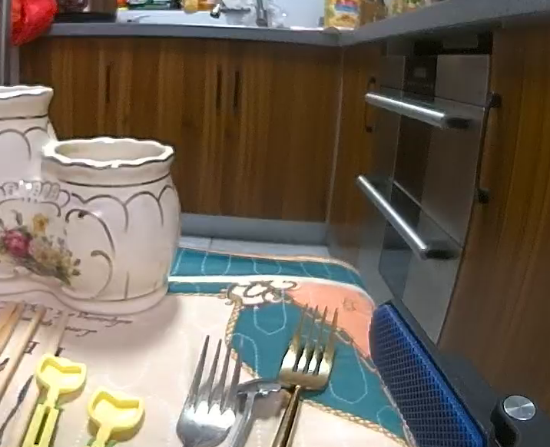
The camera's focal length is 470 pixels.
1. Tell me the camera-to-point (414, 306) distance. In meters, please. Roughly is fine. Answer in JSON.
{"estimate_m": 0.86}
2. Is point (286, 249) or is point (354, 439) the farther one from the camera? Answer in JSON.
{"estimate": "point (286, 249)"}
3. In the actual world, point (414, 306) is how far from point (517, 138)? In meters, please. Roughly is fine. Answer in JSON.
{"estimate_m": 0.41}
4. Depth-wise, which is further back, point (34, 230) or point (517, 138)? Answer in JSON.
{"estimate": "point (517, 138)"}
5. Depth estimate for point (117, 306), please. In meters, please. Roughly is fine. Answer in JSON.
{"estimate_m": 0.27}
